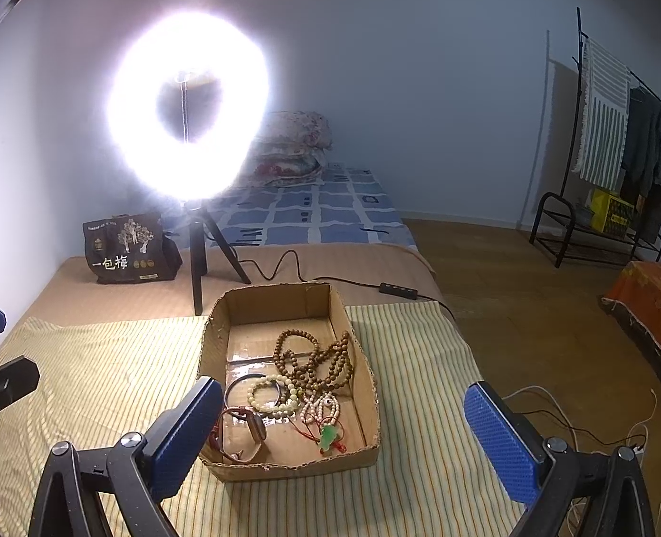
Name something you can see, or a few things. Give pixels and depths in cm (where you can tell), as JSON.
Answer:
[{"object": "dark bangle", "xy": [239, 384]}, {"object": "red-strapped watch", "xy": [249, 431], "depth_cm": 27.6}, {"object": "lit ring light", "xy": [187, 106]}, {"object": "shallow cardboard box", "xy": [363, 358], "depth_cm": 30.6}, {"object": "striped cloth", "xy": [101, 372], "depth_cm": 33.0}, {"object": "white-and-pink bead string", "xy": [322, 405]}]

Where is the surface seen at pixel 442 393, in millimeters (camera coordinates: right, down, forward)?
(142, 157, 329)

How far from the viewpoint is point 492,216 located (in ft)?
5.932

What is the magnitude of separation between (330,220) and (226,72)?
1.961 feet

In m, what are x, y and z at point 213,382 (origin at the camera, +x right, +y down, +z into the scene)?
(-0.046, 0.043, 0.101)

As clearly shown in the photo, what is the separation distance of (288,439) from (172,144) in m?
0.447

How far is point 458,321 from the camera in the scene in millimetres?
981

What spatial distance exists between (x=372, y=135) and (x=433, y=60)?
2.057 ft

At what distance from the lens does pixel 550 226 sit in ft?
5.816

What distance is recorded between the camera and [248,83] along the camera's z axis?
30.9 centimetres

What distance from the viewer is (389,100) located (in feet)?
4.795

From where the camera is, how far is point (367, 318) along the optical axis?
456mm

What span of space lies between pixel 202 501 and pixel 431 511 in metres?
0.231

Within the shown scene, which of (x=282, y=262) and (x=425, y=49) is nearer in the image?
(x=282, y=262)

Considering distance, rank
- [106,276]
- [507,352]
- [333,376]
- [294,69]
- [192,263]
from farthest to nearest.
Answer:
[294,69] → [507,352] → [106,276] → [192,263] → [333,376]

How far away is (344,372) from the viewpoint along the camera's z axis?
0.357m

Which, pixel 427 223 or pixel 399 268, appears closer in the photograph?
pixel 399 268

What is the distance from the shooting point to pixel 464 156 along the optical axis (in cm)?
161.9
